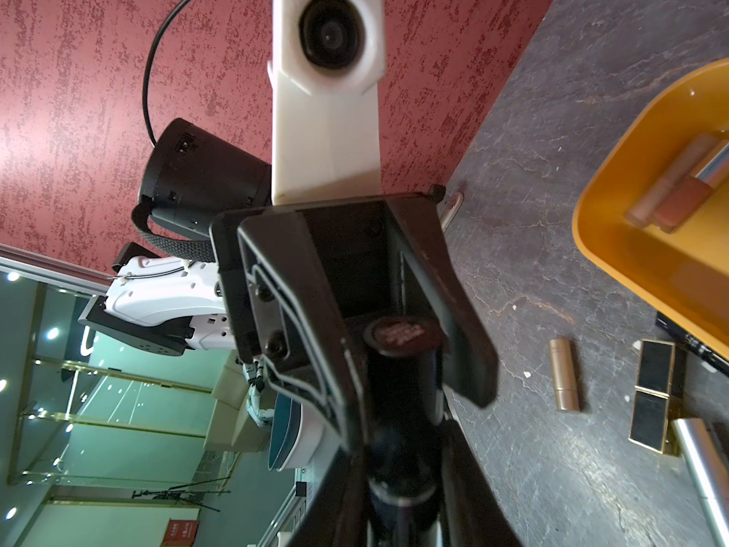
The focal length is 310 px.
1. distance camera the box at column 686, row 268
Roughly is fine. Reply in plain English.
The box at column 686, row 268 sits about 259 mm away.
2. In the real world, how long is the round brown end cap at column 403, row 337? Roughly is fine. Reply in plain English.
It's about 19 mm long.
